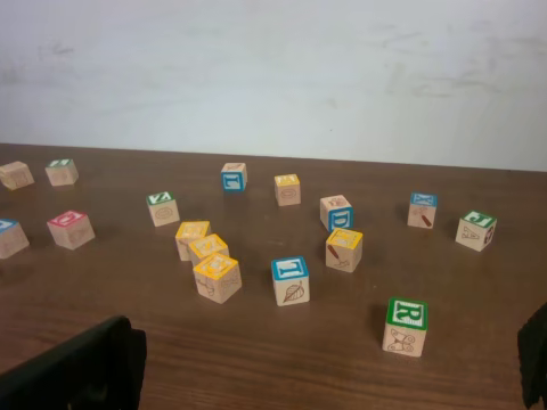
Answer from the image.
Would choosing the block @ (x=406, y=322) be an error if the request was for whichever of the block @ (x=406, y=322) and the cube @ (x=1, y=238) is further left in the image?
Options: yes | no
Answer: yes
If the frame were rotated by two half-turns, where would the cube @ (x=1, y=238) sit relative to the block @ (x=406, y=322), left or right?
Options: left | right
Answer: left
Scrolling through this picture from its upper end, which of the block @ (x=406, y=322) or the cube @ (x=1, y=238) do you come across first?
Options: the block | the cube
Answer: the cube
